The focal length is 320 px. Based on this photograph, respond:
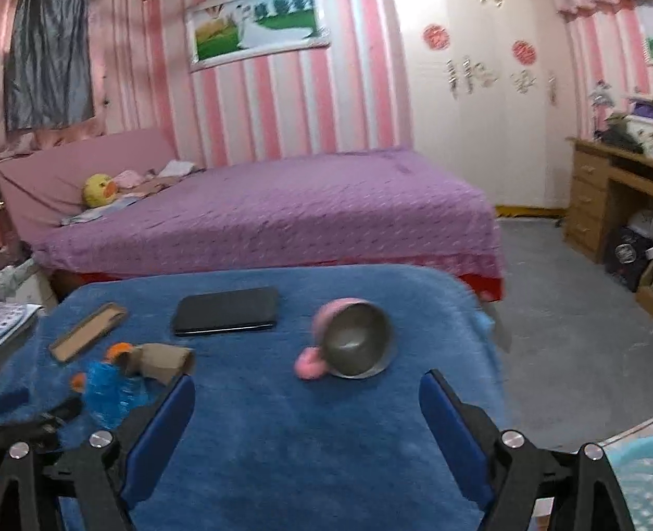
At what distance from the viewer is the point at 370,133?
106.43 inches

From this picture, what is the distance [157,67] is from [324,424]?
3.470m

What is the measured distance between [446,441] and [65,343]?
54.8 centimetres

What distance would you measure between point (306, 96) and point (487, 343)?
274.1cm

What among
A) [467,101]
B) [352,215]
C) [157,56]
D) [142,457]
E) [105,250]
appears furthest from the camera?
[157,56]

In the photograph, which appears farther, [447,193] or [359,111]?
[359,111]

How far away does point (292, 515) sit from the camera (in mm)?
182

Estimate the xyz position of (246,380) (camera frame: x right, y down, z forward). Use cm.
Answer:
(-8.6, 12.3, 32.2)

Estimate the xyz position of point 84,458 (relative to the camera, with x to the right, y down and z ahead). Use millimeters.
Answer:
(-62, 49, 53)

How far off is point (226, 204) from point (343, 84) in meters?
1.982

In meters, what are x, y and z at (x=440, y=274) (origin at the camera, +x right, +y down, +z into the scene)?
(0.187, 0.013, 0.502)

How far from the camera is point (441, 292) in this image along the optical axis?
1.429 feet

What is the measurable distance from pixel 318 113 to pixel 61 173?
2124 mm

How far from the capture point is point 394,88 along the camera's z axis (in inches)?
98.87

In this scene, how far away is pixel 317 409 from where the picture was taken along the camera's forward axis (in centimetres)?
28.0

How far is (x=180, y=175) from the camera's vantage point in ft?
8.296

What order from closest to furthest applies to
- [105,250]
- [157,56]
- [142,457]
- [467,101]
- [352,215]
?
[142,457] < [352,215] < [105,250] < [467,101] < [157,56]

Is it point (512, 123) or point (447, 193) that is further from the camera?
point (512, 123)

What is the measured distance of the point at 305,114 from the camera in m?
2.662

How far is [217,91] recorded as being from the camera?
257.3cm

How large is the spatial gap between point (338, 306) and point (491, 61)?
251.5cm

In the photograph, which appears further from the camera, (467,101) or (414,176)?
(467,101)

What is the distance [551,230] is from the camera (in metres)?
2.007
